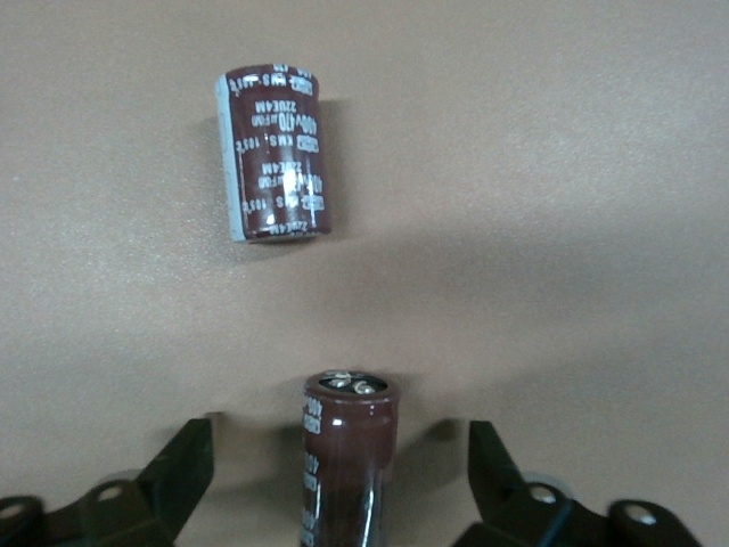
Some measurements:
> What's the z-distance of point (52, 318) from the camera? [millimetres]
The distance between the lens and point (52, 318) is 146mm.
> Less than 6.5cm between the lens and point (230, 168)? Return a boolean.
False
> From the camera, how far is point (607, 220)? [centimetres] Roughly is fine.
The estimated depth of point (607, 220) from the camera is 15cm.
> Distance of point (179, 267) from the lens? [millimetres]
The distance between the lens and point (179, 267) is 147mm.
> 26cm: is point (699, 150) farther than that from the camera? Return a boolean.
False
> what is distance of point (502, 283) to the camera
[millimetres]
Looking through the camera, point (502, 283) is about 152mm away.
